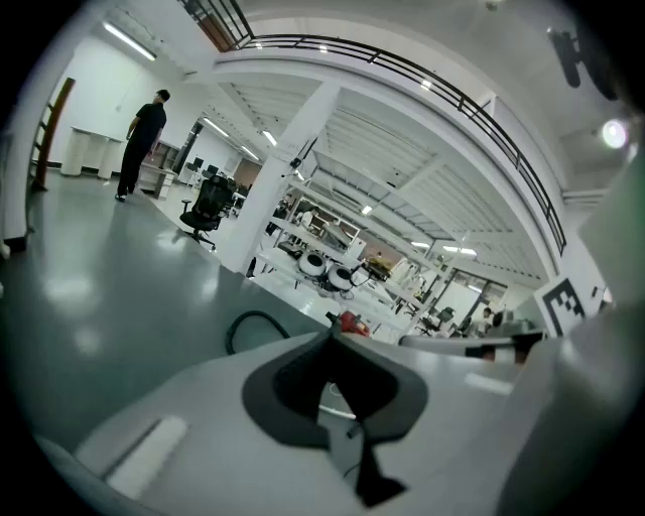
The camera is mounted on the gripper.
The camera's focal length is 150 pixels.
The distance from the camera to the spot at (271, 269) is 240.3 centimetres.
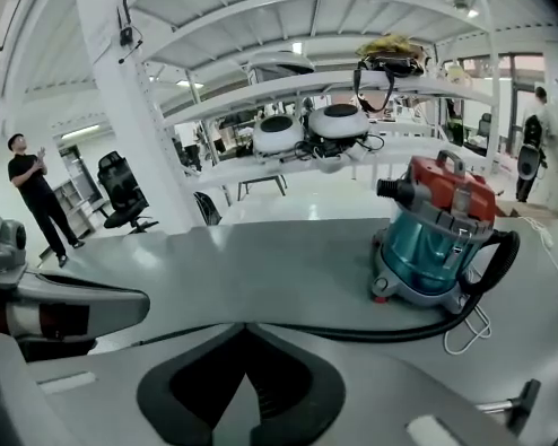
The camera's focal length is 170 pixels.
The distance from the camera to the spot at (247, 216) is 142.2 centimetres.
